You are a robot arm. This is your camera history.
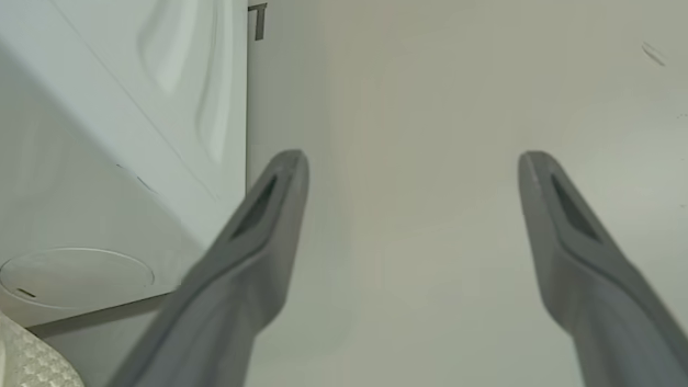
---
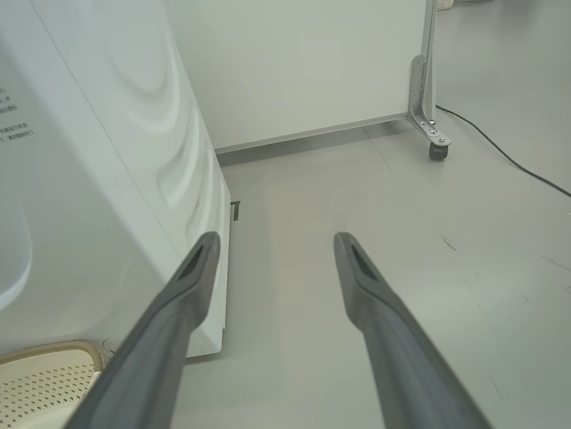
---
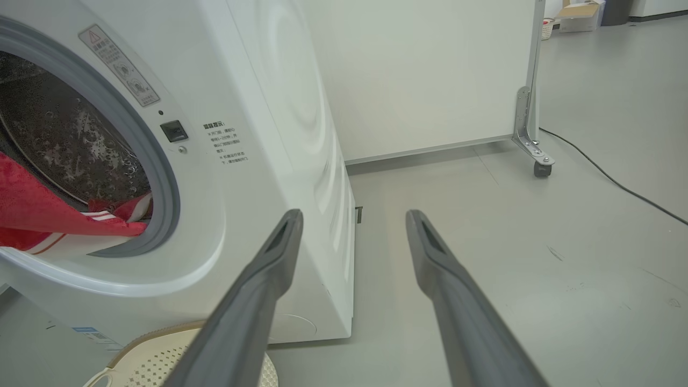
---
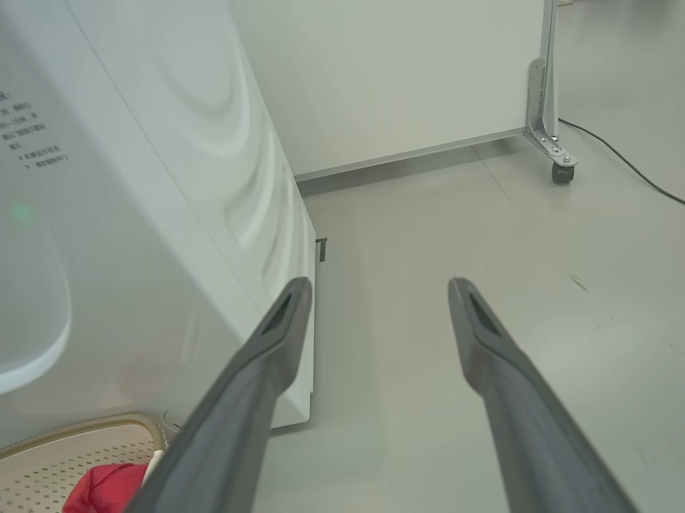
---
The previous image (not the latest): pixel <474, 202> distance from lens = 0.711 m
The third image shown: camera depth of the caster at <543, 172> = 0.711 m
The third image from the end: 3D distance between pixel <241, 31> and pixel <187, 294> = 0.728 m
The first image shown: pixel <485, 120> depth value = 0.513 m
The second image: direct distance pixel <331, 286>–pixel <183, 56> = 0.609 m
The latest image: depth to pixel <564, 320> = 0.478 m
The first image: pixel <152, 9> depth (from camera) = 0.381 m
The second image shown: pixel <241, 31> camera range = 0.654 m
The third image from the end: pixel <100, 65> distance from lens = 0.247 m
